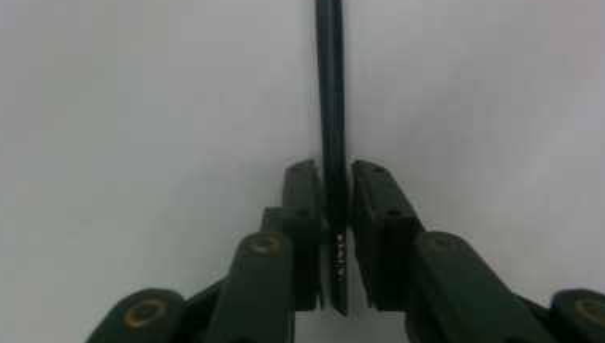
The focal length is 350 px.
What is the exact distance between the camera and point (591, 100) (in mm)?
113

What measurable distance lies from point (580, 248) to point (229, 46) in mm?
136

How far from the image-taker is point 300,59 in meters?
0.109

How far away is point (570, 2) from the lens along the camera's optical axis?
0.362 feet

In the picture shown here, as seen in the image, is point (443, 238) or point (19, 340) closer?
point (443, 238)

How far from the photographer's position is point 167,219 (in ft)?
0.366

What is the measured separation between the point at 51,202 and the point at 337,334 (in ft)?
0.338

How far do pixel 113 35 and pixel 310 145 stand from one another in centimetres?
7.0

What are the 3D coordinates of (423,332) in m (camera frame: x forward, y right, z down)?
(0.067, 0.024, 0.031)

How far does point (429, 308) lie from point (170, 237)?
0.082 m

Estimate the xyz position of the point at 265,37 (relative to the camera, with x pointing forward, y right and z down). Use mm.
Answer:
(108, -12, -42)

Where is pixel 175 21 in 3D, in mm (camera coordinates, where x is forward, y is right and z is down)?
(107, -40, -47)

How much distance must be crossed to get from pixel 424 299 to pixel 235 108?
77 mm

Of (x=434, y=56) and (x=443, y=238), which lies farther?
(x=434, y=56)

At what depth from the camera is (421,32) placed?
4.31 inches

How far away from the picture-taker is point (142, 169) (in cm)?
11.0

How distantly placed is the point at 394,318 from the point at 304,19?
0.337 feet

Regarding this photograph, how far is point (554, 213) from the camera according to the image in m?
0.116

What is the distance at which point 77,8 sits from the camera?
0.105 metres

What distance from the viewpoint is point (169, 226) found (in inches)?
4.40

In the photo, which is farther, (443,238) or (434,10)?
(434,10)
